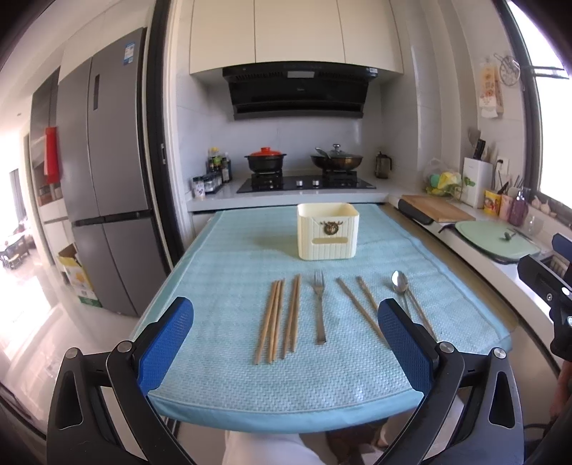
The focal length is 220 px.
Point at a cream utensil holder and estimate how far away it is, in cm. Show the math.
Location: (326, 226)
Edge pixels: (297, 231), (357, 231)
Size in the image = 357 − 297 = 60 px
True size ≈ 15.9 cm
Depth = focal length × true size / size in the image = 220 × 15.9 / 60 = 58.3 cm
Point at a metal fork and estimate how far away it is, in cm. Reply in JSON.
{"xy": [318, 284], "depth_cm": 49.5}
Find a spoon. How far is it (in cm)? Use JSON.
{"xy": [400, 281], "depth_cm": 45.0}
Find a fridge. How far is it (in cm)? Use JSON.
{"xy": [122, 254], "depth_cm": 107.5}
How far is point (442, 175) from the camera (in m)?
0.878
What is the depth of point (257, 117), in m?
1.308
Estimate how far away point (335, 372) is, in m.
0.282
